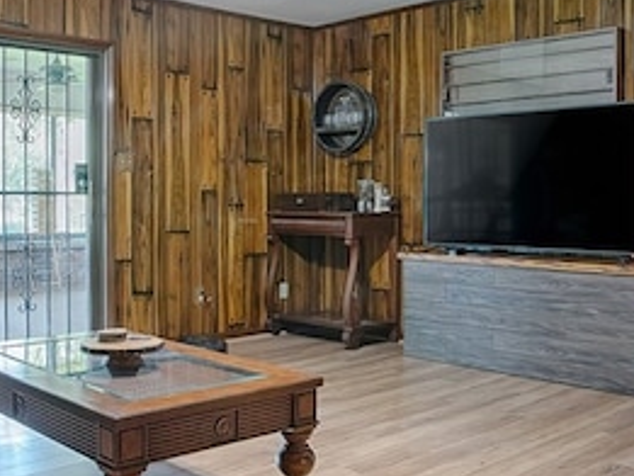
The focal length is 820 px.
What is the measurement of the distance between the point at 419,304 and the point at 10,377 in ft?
11.3

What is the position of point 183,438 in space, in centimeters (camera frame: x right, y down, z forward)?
(-39, 58, 236)

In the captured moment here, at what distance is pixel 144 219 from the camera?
5773mm

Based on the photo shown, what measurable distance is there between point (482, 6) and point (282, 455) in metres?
4.00

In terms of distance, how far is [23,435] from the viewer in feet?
12.2

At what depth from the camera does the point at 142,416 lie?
2.25 metres

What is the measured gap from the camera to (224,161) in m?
6.27

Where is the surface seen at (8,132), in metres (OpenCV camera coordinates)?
(-1.96, -0.67, 5.12)

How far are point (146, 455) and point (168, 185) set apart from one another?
3823 millimetres

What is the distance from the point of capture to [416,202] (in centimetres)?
622

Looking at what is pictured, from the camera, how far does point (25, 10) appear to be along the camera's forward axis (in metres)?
5.12

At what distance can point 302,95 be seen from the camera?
6.82m

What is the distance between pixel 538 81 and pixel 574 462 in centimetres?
281

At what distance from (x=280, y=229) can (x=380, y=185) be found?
2.82 ft

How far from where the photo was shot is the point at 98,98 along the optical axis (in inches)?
219

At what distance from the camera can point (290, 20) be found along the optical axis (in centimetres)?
661

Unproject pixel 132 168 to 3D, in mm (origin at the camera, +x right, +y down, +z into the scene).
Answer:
(-1300, -487, 5686)
